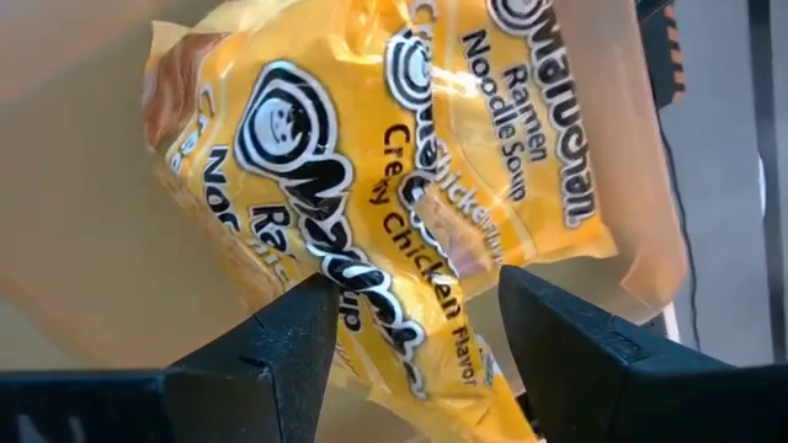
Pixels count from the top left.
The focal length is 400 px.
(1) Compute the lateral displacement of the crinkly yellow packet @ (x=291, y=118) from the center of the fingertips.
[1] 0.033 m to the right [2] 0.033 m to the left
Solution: [2] 0.033 m to the left
